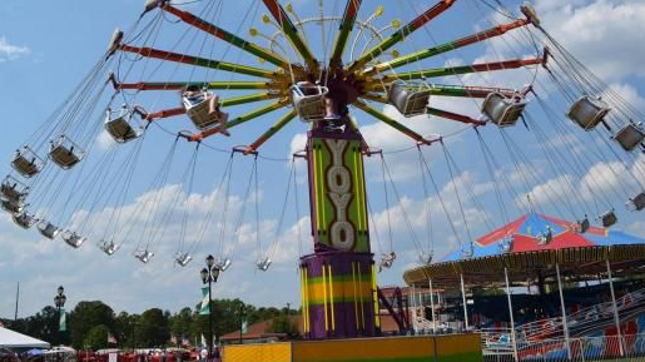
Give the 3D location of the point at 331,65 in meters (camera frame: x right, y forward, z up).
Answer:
(0.25, 17.82, 3.28)

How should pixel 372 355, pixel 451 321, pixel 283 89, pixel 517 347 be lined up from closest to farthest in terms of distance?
pixel 372 355, pixel 283 89, pixel 517 347, pixel 451 321

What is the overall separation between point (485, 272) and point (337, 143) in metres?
16.2

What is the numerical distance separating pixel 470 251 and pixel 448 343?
584 inches

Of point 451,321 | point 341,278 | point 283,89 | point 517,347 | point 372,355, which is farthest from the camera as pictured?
point 451,321

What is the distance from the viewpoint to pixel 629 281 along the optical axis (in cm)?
3597

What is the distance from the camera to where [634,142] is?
51.1 ft

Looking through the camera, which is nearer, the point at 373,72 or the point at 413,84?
the point at 413,84

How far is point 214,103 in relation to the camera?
1342cm

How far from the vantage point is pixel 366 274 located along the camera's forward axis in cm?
1646

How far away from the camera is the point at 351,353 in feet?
44.6

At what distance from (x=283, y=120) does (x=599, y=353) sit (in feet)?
52.2

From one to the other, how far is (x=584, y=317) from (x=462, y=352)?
16519 mm

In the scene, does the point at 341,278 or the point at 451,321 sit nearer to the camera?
the point at 341,278

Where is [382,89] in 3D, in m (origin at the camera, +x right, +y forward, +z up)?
(1.79, 18.81, 2.74)

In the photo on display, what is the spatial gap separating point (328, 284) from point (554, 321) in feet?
52.9

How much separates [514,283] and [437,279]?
29.9ft

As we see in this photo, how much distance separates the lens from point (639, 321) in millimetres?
28813

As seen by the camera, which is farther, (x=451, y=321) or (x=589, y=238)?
(x=451, y=321)

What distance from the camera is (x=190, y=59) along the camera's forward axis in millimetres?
17126

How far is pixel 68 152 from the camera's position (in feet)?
48.7

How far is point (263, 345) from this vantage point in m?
14.2

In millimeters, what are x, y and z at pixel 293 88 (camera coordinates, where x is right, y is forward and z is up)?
(-652, 14130, 2094)
